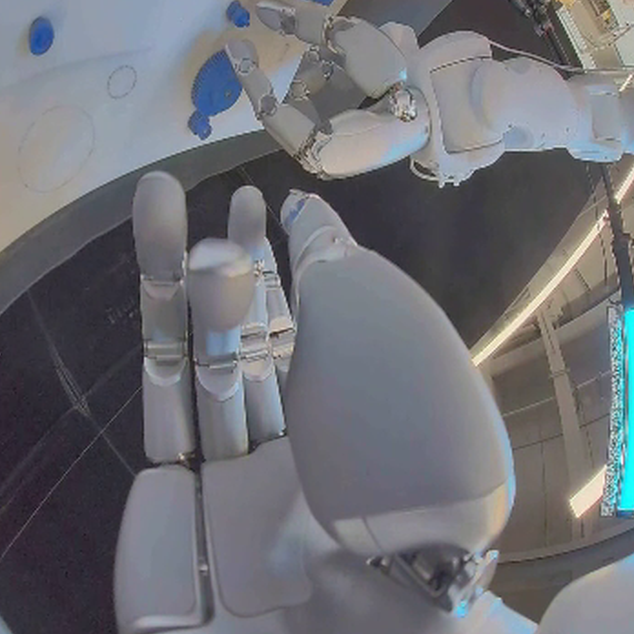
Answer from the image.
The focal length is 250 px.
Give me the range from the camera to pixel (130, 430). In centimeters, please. 56 centimeters
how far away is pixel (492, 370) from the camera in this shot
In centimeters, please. 228 centimeters
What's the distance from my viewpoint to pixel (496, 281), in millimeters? 907 millimeters
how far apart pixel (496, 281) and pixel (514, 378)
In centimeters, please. 176 centimeters
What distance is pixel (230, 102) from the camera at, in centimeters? 21 centimeters
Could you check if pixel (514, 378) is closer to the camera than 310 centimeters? Yep
